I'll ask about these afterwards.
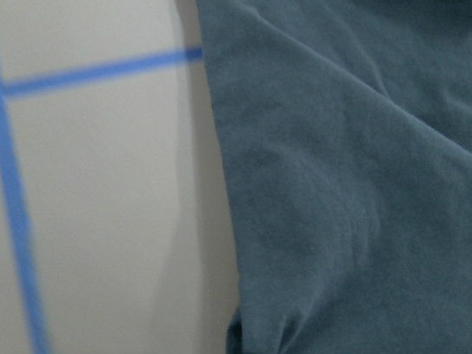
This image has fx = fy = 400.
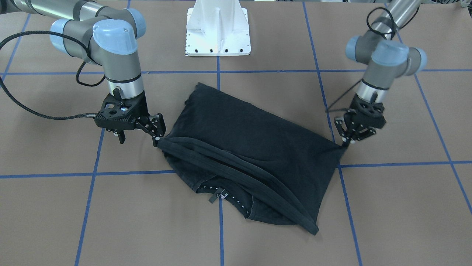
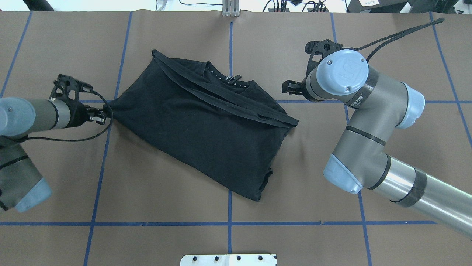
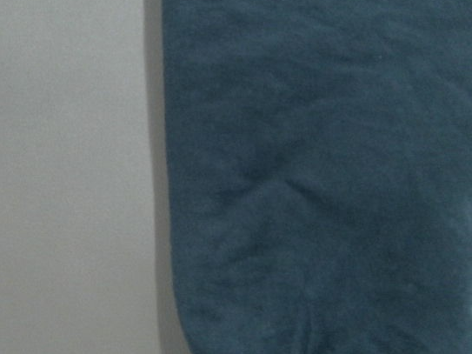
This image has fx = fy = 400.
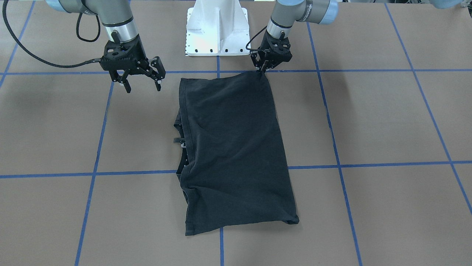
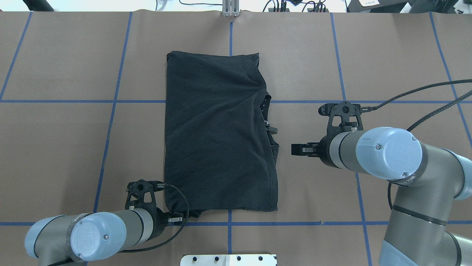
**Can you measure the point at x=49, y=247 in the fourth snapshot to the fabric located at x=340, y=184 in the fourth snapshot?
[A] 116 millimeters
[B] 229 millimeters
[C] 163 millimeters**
A

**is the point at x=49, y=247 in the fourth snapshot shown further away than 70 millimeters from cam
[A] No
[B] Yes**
B

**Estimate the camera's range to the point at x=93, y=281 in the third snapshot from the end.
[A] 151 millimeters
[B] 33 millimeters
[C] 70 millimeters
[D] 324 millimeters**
A

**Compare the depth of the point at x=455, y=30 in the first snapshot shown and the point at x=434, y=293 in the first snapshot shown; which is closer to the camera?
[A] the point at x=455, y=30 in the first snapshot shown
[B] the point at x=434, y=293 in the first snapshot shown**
B

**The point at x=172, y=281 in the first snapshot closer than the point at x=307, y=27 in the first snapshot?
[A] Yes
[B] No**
A

